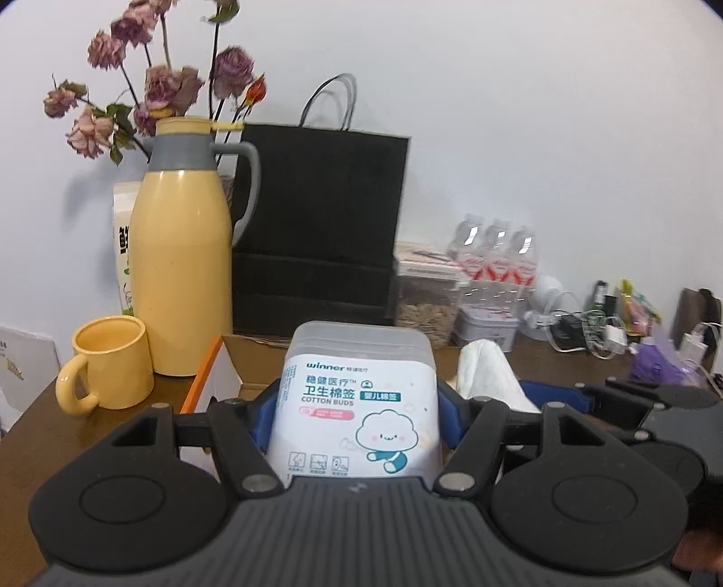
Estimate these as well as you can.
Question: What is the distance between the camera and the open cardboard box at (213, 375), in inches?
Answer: 12 in

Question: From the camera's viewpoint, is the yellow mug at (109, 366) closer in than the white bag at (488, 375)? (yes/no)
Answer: no

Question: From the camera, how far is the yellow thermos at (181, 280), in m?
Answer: 0.35 m

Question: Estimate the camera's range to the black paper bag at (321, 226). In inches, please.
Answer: 19 in

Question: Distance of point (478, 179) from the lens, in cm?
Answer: 59 cm

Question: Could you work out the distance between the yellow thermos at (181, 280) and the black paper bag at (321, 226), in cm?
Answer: 22 cm

